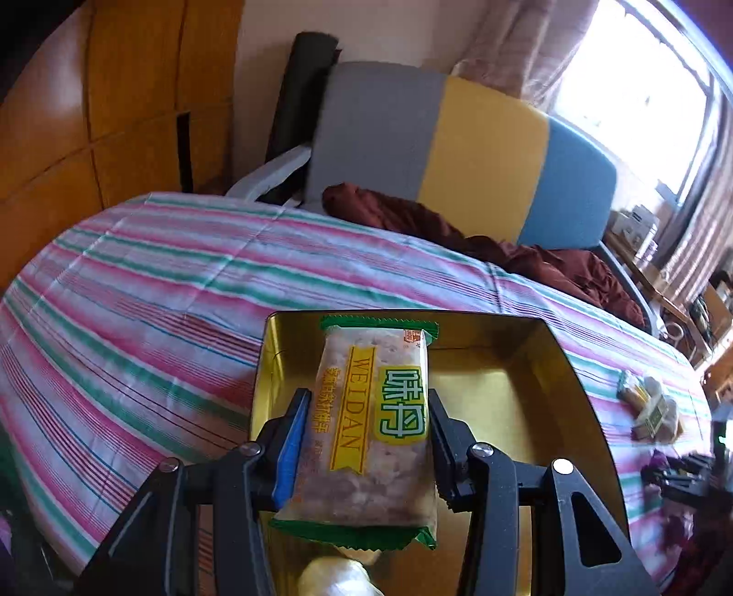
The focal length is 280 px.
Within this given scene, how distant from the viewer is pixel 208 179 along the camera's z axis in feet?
3.09

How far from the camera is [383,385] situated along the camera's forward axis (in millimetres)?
108

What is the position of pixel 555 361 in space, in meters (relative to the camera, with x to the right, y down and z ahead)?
(0.195, 0.042, 0.237)

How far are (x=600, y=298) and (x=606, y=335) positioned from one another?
0.29 meters

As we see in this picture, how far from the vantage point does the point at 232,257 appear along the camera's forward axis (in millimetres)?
333

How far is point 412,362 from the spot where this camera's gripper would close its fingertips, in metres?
0.03

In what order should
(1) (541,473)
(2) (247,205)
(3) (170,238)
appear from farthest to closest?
1. (2) (247,205)
2. (3) (170,238)
3. (1) (541,473)

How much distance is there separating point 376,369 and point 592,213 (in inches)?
44.85

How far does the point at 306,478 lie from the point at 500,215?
38.37 inches

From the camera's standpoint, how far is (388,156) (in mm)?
785

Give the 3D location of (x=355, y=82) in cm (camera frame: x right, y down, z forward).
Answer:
(-2.9, -76.7, 66.9)

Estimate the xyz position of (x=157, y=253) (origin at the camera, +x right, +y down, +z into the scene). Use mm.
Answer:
(-302, -97, 322)

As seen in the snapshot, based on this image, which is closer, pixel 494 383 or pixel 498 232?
pixel 494 383

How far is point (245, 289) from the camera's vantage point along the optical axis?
29.8cm

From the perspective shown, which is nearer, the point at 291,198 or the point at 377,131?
the point at 377,131

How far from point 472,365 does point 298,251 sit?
25.5 centimetres

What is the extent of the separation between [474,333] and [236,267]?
285 millimetres

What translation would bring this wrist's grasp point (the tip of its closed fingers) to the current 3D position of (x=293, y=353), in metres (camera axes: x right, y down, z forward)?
(-0.062, -0.006, 0.113)

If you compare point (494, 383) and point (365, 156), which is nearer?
point (494, 383)

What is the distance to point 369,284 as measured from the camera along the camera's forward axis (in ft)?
1.10

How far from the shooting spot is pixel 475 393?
0.818 ft

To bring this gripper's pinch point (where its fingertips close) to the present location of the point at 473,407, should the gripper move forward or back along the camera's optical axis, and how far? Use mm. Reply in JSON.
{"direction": "forward", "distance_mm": 107}

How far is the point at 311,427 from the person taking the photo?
0.10 metres

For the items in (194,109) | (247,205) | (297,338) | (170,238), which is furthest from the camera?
(194,109)

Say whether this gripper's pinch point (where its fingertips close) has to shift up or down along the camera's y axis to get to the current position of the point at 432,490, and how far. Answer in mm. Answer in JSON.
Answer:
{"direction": "down", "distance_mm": 21}

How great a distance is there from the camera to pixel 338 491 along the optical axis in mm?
79

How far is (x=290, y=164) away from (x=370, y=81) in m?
0.40
